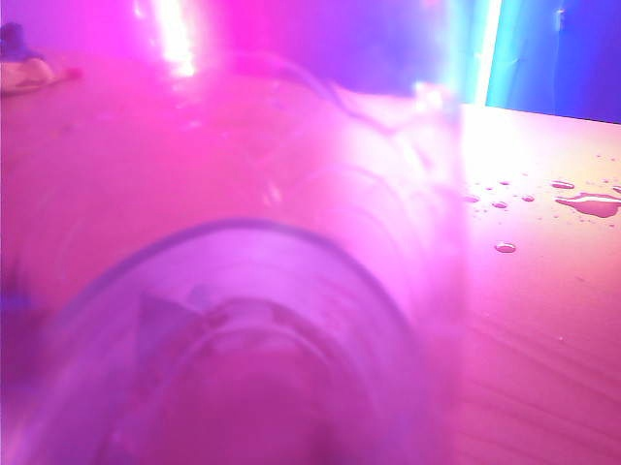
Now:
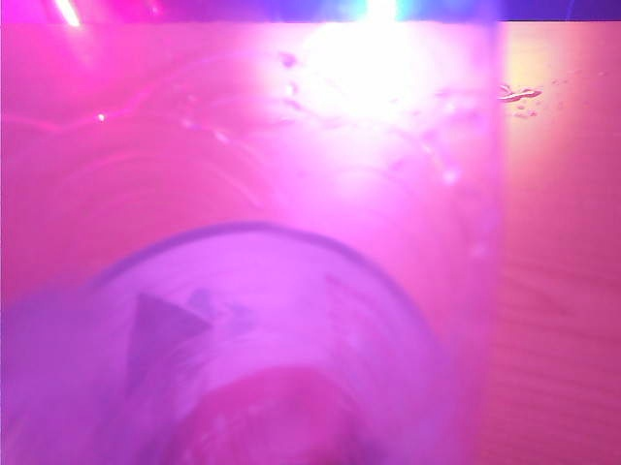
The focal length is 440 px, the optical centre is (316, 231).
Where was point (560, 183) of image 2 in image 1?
out of view
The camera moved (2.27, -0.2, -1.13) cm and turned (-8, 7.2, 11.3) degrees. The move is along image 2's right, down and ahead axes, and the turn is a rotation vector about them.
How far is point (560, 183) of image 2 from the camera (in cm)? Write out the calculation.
Same point in image 1: out of view, so can't triangulate
Depth by eye: about 26.5 cm
